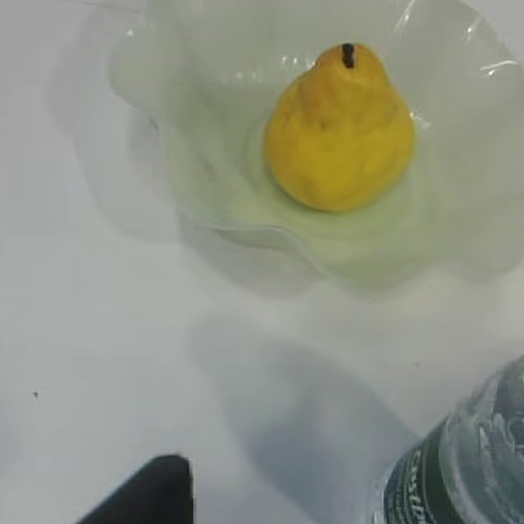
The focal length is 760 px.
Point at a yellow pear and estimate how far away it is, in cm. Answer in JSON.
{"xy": [342, 133], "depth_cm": 34.7}
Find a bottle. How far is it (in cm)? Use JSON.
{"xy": [473, 507], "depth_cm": 23.9}
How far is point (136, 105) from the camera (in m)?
0.332
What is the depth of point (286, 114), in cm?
35.7
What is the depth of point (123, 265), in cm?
34.5
